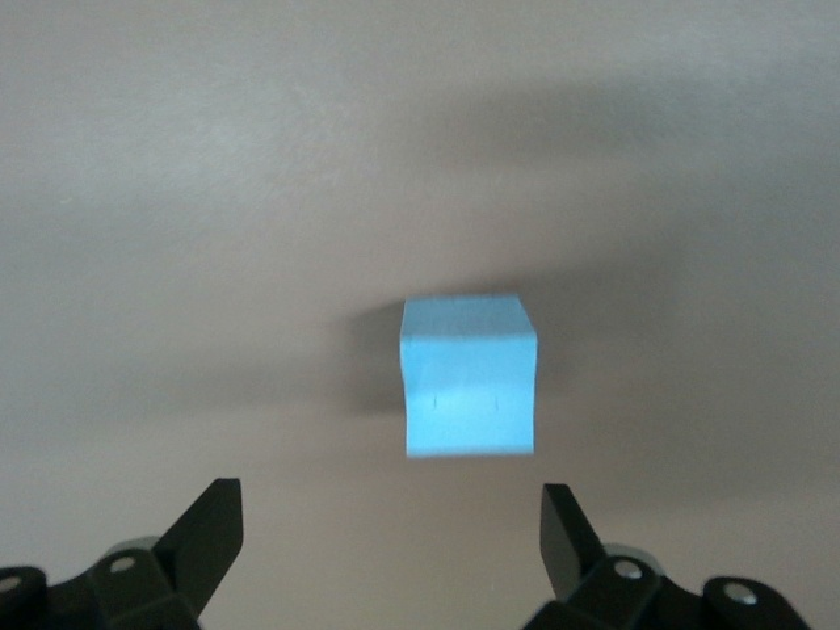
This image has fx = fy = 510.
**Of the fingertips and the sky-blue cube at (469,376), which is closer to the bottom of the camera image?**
The fingertips.

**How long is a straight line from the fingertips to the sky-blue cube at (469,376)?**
Roughly 7.4 centimeters.

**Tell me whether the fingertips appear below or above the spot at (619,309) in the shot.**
Below.

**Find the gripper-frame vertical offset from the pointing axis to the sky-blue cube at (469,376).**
Up by 3.3 centimeters.

